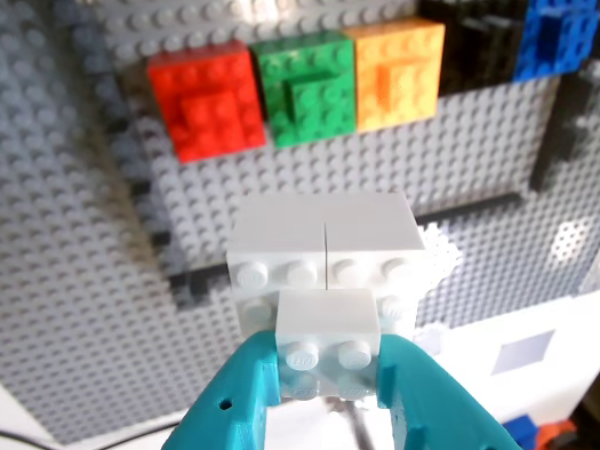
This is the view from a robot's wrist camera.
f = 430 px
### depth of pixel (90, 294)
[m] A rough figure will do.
The depth is 0.19 m.

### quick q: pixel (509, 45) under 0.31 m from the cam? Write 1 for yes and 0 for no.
1

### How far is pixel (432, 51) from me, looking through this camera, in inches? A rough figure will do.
Its depth is about 6 in.

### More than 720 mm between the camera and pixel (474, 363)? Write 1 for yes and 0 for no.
0

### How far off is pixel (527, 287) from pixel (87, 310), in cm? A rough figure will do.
Somewhere around 28 cm.

